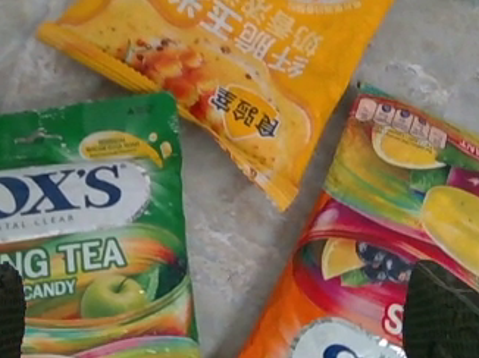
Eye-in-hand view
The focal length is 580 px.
### Pushing the green packet at (25, 256) away from the red packet at (373, 229): left or right, camera view?
left

### If the column index for the green packet at (25, 256) were accidentally copied from the red packet at (373, 229), would it be too large or too small, with columns numbered left to right?
too large

